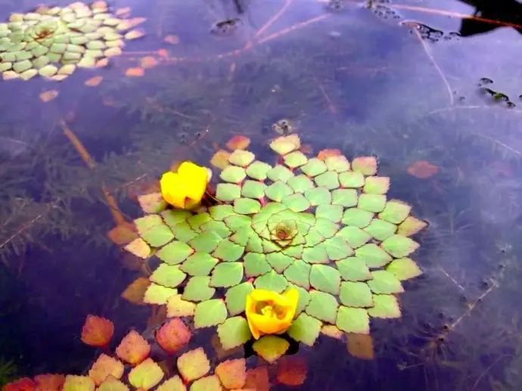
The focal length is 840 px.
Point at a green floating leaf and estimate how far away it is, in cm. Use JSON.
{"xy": [399, 246], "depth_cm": 45.0}
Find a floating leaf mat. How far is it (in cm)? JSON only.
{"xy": [284, 246], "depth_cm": 45.0}
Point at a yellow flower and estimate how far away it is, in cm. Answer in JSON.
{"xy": [270, 311], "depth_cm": 40.9}
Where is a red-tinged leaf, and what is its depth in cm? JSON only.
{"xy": [173, 336], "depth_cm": 41.9}
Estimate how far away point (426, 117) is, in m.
0.524
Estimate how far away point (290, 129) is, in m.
0.519
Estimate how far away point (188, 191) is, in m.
0.461
